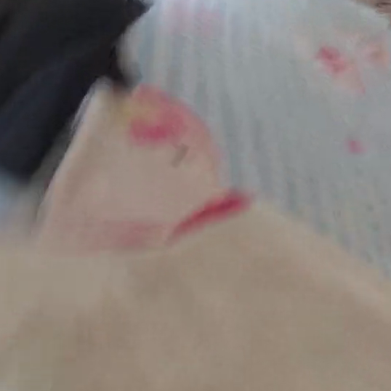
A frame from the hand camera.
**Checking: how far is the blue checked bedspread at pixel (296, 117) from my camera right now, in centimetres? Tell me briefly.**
49.9 centimeters from the camera.

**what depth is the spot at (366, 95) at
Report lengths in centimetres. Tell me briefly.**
It's roughly 78.7 centimeters from the lens.

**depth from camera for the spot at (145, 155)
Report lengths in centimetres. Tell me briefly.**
Somewhere near 29.6 centimeters.

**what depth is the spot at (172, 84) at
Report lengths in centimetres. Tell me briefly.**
Roughly 38.5 centimeters.

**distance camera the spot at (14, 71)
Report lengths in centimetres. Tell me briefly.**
It's roughly 20.9 centimeters from the lens.

